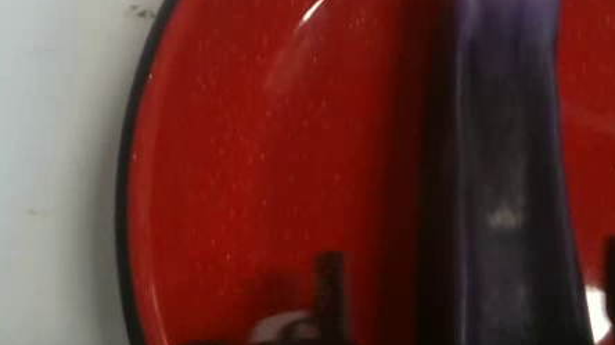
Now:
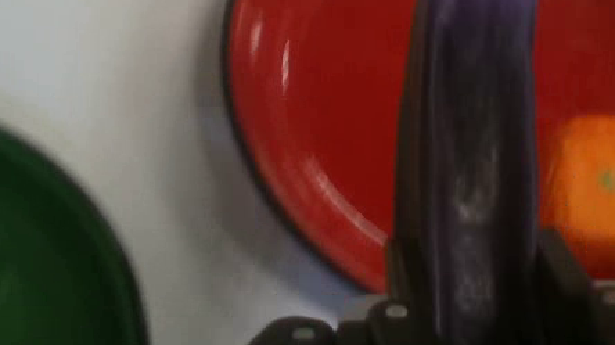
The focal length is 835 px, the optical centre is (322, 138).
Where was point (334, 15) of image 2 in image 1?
[324, 94]
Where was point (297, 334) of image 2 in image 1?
on the gripper
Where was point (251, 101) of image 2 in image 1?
[170, 286]
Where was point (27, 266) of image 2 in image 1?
out of view
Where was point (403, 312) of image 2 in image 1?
on the gripper
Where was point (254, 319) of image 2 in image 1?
out of view
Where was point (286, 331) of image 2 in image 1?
on the gripper
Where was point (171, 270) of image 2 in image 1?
out of view
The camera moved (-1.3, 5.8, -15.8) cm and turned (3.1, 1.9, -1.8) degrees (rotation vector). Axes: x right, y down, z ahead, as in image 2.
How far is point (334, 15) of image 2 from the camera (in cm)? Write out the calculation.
Match in image 1: (324, 94)
Lens distortion: small
Corrected for the turn = (324, 94) rotated by (-3.1, -1.9, 1.8) degrees = (297, 139)
Disparity in y = 139 - 15 = 124 px
Pixels from centre = 139 - 138 = 1 px
Depth = (focal length * move down - pixels from centre * move ahead) / disparity = (835 * 5.8 - 1 * (-15.8)) / 124 = (4843 - (-15.8)) / 124 = 4858.8 / 124 = 39.2 cm
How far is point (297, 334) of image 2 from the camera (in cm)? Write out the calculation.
Match in image 1: it moves with the camera, so can't triangulate
Depth by eye ≈ 13.3 cm
